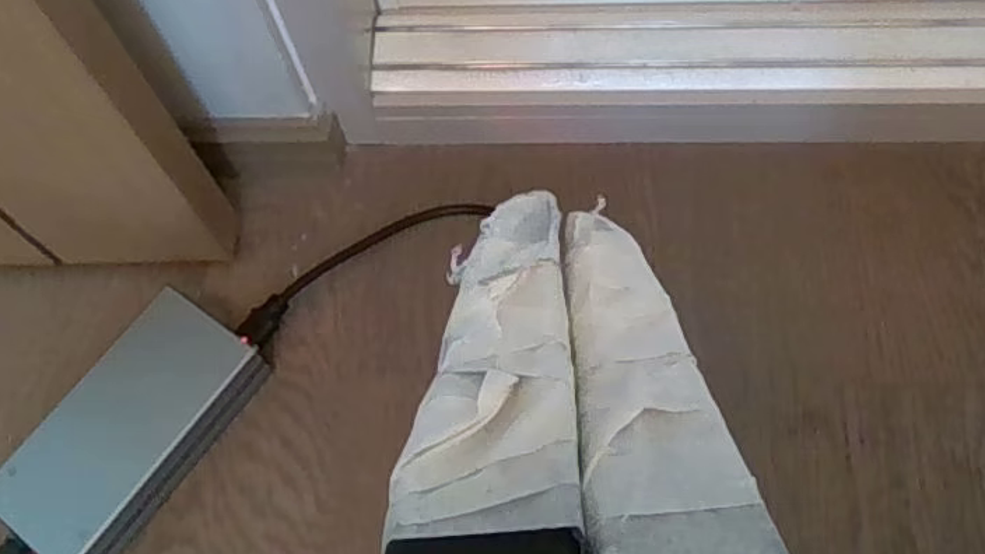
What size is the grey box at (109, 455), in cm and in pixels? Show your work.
Physical size ≈ 20.4 cm
Edges: (29, 545), (225, 329)
Size in the image = √((225 − 29)² + (545 − 329)²) = 292 px
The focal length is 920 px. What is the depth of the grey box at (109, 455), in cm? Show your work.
Depth = focal length × physical size / size in the image = 920 × 20.4 / 292 = 64.3 cm
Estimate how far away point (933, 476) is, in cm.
67.9
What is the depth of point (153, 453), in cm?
67.0
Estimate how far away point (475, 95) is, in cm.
78.2
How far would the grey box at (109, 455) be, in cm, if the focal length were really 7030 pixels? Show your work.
Depth = focal length × physical size / size in the image = 7030 × 20.4 / 292 = 491.1 cm
